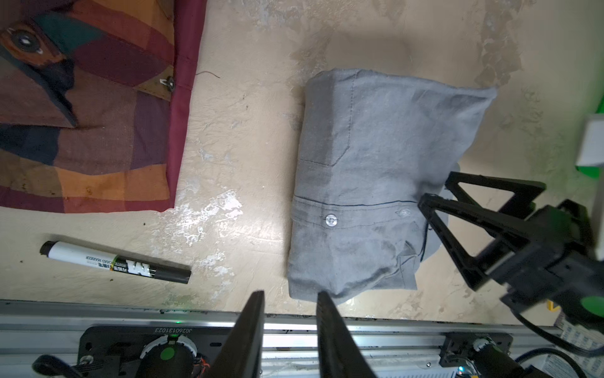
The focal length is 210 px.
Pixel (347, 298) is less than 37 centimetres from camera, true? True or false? True.
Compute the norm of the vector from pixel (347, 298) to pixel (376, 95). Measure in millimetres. 222 millimetres.
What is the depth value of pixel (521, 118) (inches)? 13.9 inches.
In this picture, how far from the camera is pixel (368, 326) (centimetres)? 36.8 centimetres.
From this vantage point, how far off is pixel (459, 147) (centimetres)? 19.1 centimetres.
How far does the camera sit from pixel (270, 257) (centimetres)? 29.4 centimetres.
